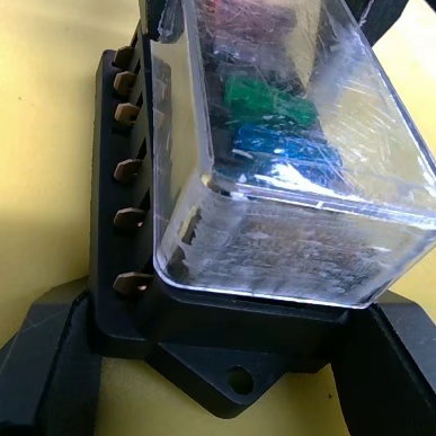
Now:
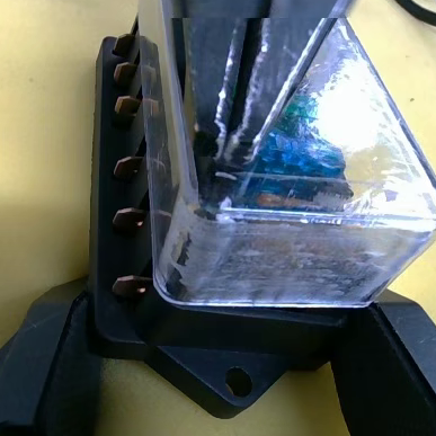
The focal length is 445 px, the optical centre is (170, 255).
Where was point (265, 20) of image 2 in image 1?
moved
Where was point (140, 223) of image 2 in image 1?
on the gripper
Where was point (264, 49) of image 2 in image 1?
moved
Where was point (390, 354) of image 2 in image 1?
on the gripper
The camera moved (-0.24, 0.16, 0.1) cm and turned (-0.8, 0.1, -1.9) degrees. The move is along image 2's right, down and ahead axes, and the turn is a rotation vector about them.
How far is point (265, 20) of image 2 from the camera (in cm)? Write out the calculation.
Match in image 1: it moved, so can't triangulate
Depth by eye ≈ 5.7 cm
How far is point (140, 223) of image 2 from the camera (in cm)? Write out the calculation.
Match in image 1: it moves with the camera, so can't triangulate
Depth by eye ≈ 8.4 cm
